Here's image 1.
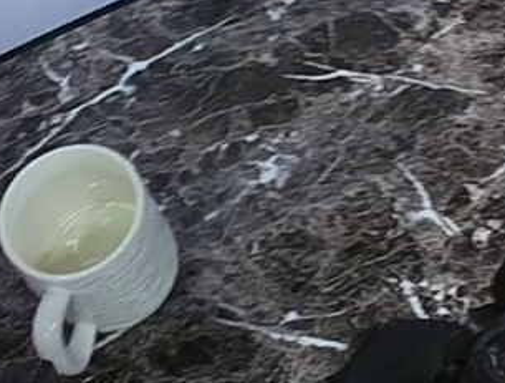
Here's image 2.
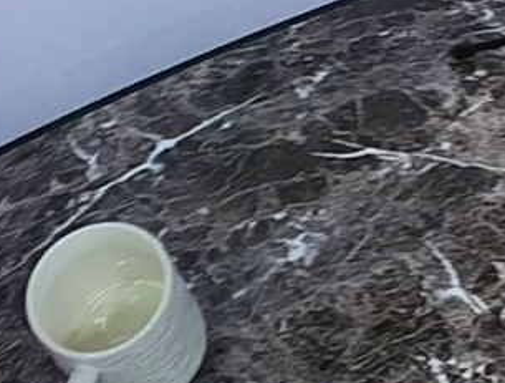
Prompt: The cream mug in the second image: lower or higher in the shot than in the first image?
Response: Lower.

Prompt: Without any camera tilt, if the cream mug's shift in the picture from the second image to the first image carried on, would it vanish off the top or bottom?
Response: Top.

